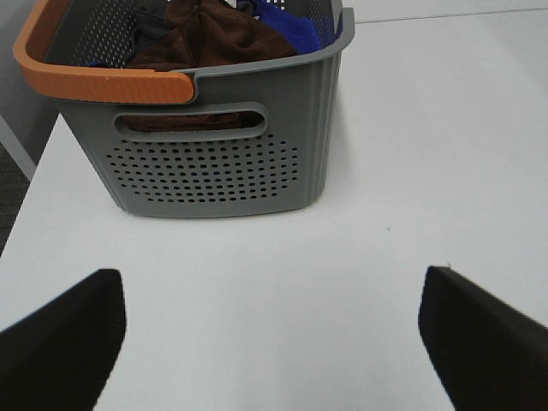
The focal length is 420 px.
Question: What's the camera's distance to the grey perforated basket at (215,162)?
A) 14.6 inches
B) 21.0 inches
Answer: A

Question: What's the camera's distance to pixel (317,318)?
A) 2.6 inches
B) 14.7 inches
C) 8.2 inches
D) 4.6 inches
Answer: B

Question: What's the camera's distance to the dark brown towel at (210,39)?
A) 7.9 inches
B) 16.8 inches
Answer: B

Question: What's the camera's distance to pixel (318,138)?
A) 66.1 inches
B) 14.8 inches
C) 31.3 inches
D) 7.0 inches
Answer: B

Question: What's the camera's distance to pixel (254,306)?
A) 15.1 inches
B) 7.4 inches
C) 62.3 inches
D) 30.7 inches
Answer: A

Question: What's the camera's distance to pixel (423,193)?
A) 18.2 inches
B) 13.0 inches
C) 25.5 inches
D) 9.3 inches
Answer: A

